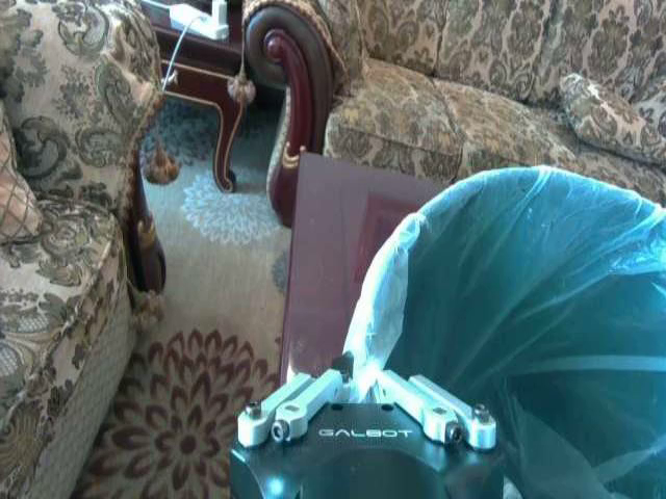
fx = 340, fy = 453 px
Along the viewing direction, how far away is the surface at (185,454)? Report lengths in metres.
0.897 metres
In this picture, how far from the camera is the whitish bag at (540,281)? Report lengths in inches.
8.9 inches
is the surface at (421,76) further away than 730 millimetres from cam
Yes
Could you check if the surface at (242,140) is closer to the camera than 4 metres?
Yes
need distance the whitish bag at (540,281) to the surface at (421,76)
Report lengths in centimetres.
160.0 centimetres
